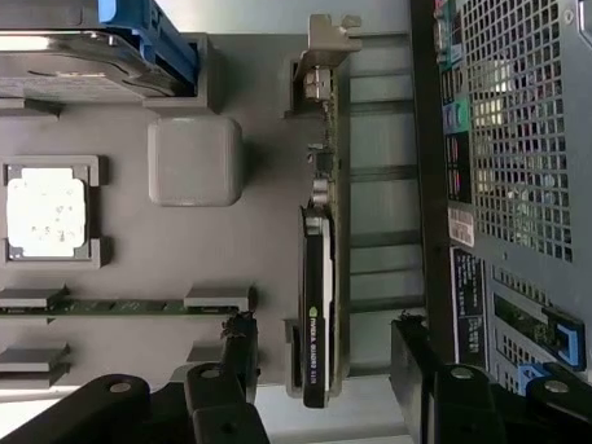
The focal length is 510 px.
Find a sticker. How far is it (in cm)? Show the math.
Position in the image: (460, 220)
Opposite edges: (461, 210), (461, 242)
Apparent size = 242 − 210 = 32 px
Physical size ≈ 1.8 cm
Distance from the camera = focal length × physical size ÷ apparent size = 510 × 1.8 ÷ 32 = 28.7 cm
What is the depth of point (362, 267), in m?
0.311
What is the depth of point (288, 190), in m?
0.302
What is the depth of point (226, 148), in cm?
16.1
